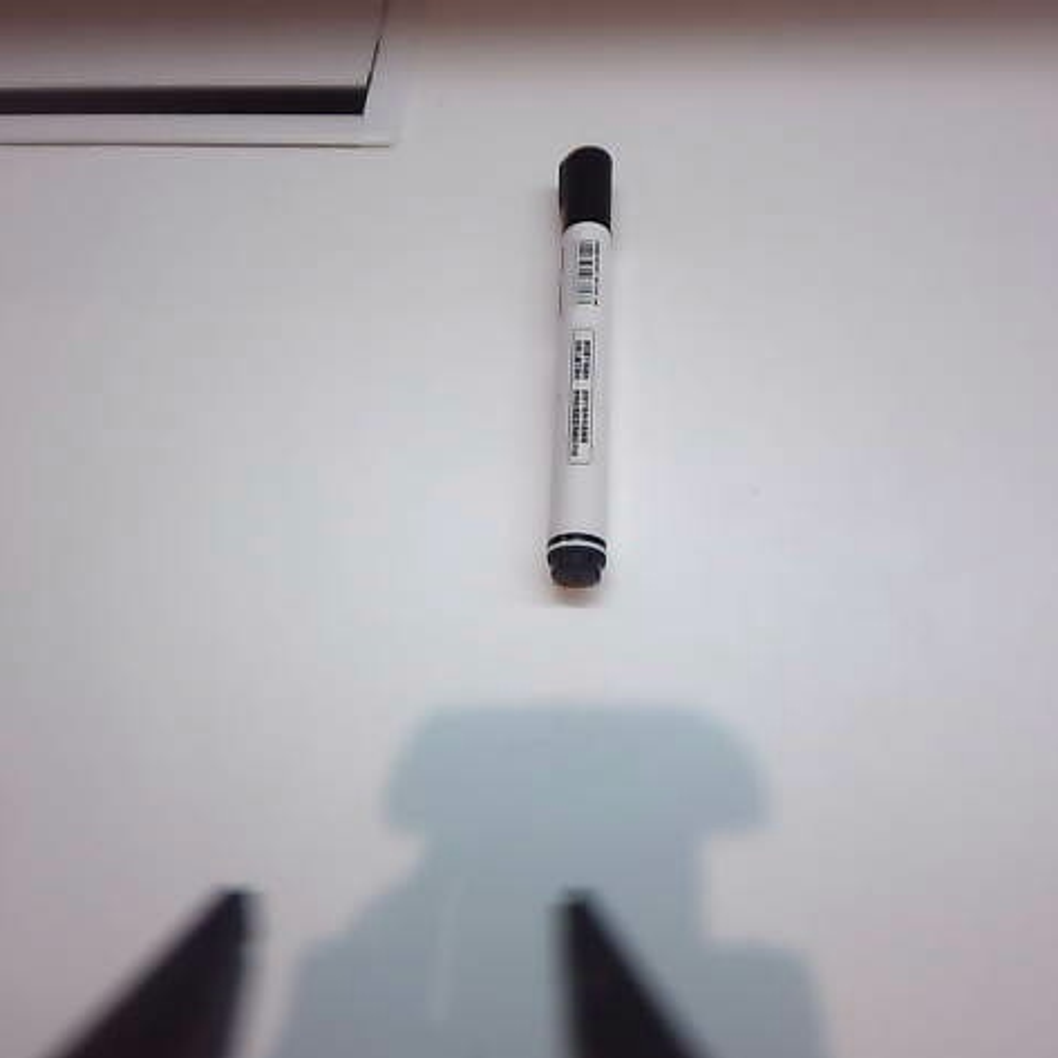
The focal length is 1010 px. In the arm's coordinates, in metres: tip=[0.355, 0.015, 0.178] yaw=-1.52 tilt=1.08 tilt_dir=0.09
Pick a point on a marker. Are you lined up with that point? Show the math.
Marker: pixel (582, 180)
Spot straight below the gripper: (510, 1042)
Gap right in the picture ≈ 0.018 m
Gap up in the picture ≈ 0.234 m
Picture right, in the arm's axes = (cos(yaw), sin(yaw)) = (cos(-1.52), sin(-1.52)) = (0.051, -0.999)
Picture up, in the arm's axes = (-sin(yaw), cos(yaw)) = (0.999, 0.051)
Move = gap right * picture right + gap up * picture up = 0.018 * (0.051, -0.999) + 0.234 * (0.999, 0.051) = (0.235, -0.006) m
New position = tip + move = (0.355, 0.015) + (0.235, -0.006) = (0.590, 0.009) m
Distance to move = sqrt(0.235^2 + (-0.006)^2) = 0.235 m
Lined up (within 0.02 m)? 0.235 >= 0.02, so no
